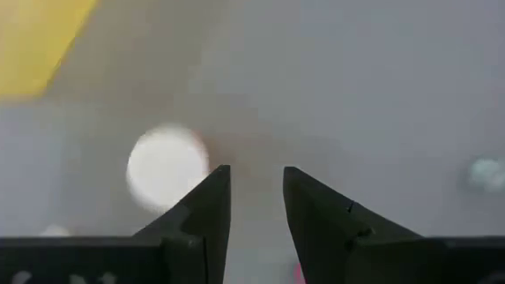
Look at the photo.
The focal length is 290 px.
<question>Find the distance between the yellow bin at (29,27) and the camera.</question>
<answer>187 mm</answer>
<question>Give the up/down error between the gripper's forward axis and the yellow bin at (29,27), measured in the wrist camera view.</question>
<answer>Up 54 mm</answer>
<question>Looking down from my wrist, is the yellow bin at (29,27) off to my left? True or false?</question>
<answer>True</answer>
